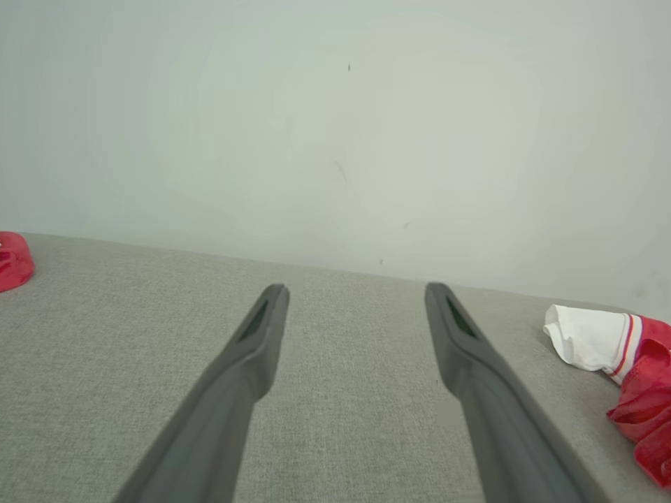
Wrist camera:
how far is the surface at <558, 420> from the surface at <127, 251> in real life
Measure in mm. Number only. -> 435
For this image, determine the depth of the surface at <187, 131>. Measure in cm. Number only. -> 55.9
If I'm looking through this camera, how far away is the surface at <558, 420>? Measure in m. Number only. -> 0.264
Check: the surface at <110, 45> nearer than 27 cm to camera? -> No
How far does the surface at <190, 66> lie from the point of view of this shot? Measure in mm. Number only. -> 517
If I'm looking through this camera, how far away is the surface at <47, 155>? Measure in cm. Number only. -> 54.6
